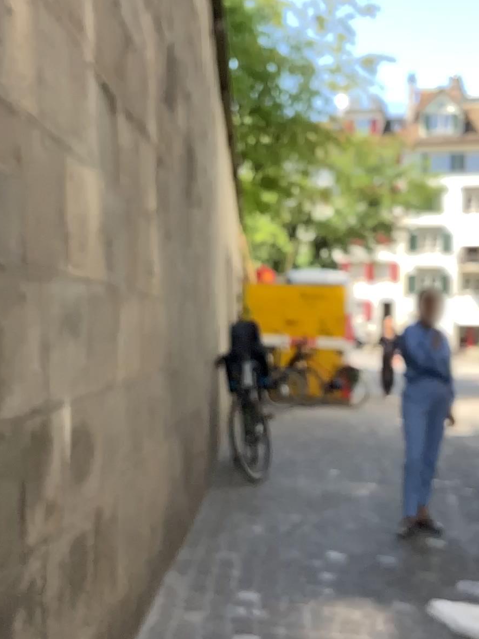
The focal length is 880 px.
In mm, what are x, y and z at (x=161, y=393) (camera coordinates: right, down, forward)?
(-369, 348, 4197)

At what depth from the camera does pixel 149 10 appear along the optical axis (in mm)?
4016

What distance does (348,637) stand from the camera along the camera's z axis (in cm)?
362

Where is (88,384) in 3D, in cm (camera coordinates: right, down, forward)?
(-46, 20, 272)

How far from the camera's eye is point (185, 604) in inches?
152

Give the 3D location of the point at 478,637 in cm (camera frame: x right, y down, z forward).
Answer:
(97, 128, 356)

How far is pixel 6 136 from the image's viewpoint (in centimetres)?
195

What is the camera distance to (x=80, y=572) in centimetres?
261

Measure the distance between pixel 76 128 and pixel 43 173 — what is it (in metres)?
0.39

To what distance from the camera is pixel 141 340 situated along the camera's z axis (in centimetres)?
369

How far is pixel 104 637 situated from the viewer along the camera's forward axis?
2.93 m

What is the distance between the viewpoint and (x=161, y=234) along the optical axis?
434 cm

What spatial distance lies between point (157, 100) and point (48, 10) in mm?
1954

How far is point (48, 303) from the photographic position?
7.42 ft
